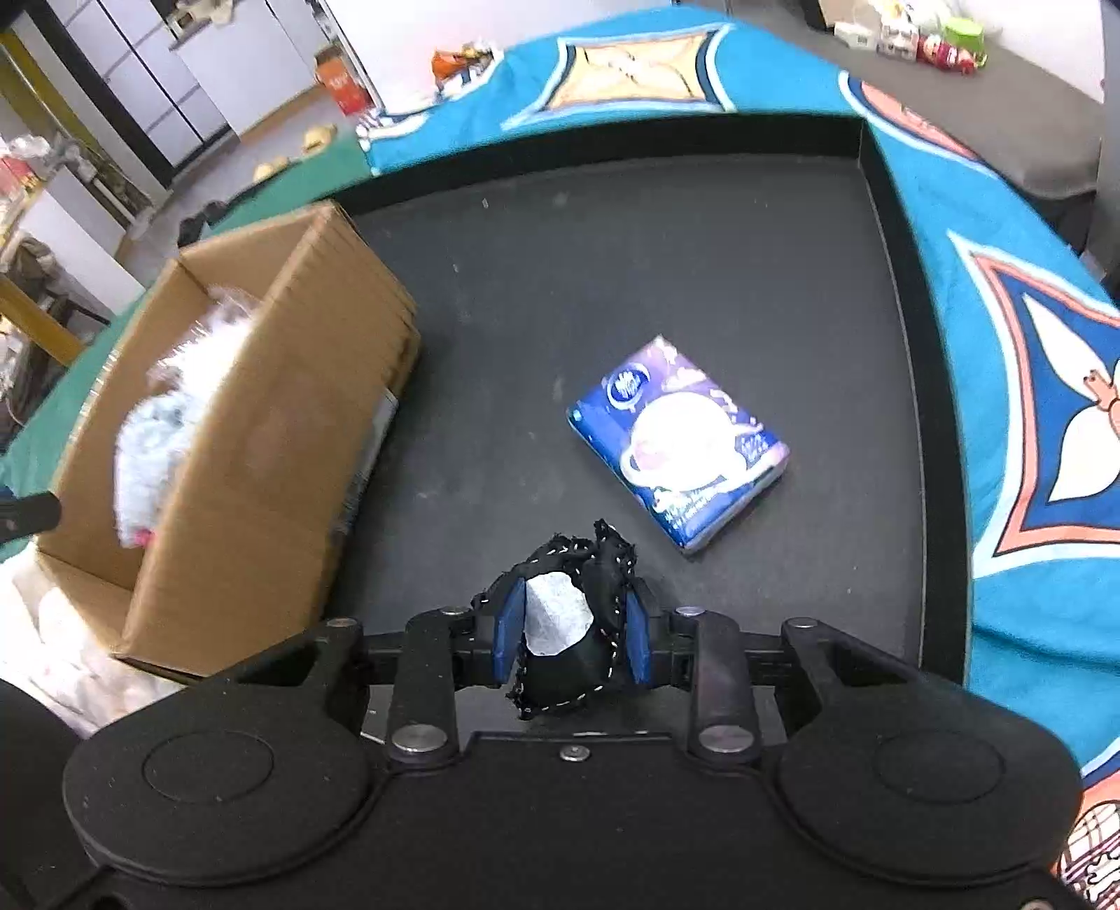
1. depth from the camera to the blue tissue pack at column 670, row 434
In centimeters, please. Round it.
I'd estimate 18 cm.
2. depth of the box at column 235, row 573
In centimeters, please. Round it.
I'd estimate 16 cm.
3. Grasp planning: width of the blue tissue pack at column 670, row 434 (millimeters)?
About 49 mm across.
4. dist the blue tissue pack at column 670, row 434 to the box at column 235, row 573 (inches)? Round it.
The distance is about 7 in.
